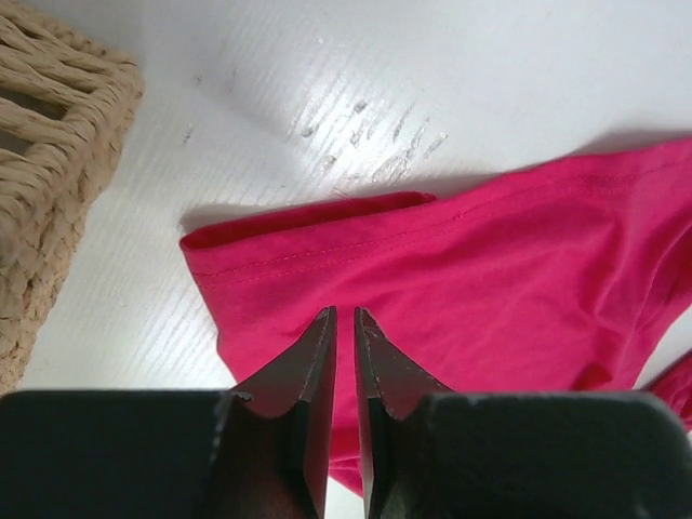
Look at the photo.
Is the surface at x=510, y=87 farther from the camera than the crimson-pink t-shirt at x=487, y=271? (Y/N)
N
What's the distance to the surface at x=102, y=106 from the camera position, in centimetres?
Around 13.0cm
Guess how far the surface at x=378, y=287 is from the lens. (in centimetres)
Around 22.1cm
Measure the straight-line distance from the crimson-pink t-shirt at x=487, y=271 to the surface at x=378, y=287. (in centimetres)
Around 6.0cm
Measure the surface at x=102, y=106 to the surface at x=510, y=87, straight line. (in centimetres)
Around 15.5cm
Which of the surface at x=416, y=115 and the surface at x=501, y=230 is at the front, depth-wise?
The surface at x=416, y=115
